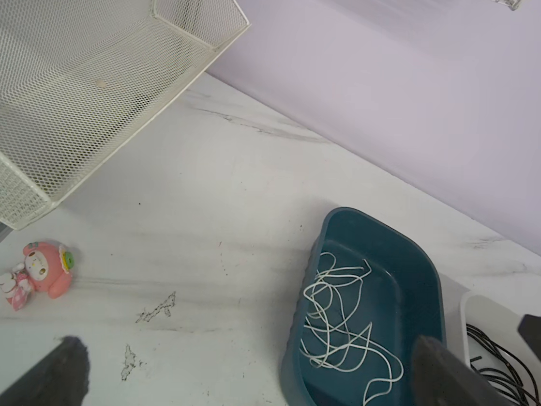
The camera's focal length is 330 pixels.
Does the white bin @ (x=6, y=70) appear to the left of the jaws? Answer yes or no. yes
In the picture, is the white bin @ (x=6, y=70) further left or further right than the teal bin @ (x=402, y=300)? left
To place the teal bin @ (x=402, y=300) at the pink toy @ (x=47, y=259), which direction across the image would it travel, left or right? left
quick one: in the image, would the white bin @ (x=6, y=70) go down or up to get to the pink toy? down
Image question: is the teal bin @ (x=402, y=300) up or down from the white bin @ (x=6, y=70)? down
